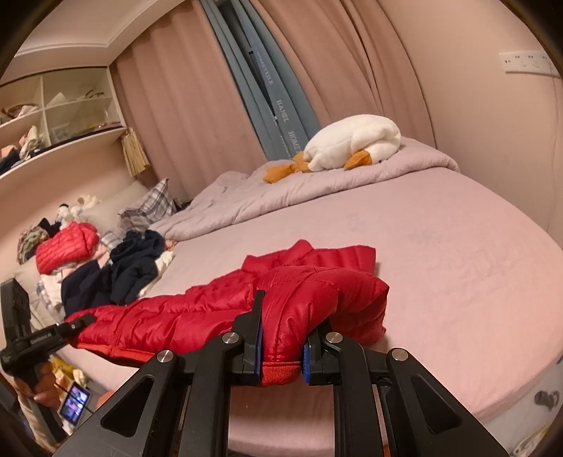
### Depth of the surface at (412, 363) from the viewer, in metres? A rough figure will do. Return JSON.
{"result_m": 0.06}

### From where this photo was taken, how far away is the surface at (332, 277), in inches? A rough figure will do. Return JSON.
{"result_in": 4}

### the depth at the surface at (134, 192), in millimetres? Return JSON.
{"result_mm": 1541}

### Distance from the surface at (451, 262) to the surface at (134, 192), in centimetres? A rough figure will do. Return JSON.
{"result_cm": 207}

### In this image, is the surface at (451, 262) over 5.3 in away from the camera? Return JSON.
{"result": true}

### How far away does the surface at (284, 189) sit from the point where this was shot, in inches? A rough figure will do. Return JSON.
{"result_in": 37}

